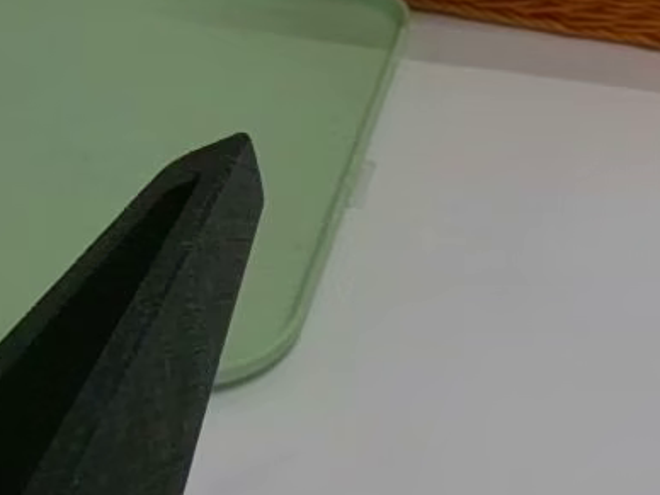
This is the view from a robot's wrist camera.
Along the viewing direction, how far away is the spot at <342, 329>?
Close to 39.1 cm.
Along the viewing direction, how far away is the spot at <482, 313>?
Close to 39.4 cm.
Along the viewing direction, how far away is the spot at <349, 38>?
Close to 52.2 cm.
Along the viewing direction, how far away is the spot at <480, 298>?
Close to 39.9 cm.
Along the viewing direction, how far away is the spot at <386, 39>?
Close to 52.2 cm.
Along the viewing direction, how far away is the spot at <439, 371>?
Close to 37.4 cm.
